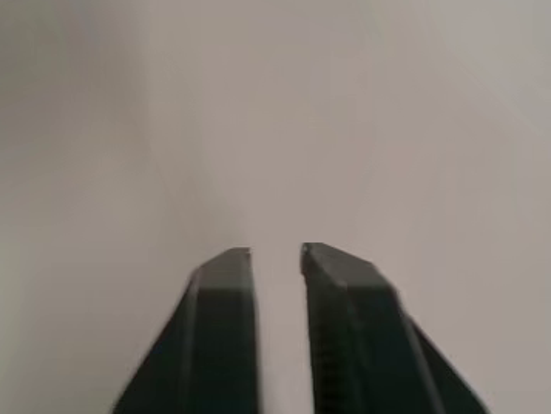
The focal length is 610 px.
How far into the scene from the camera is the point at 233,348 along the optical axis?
0.065 metres

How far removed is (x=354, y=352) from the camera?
67mm

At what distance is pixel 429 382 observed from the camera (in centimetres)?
6.5

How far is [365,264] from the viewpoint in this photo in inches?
3.40
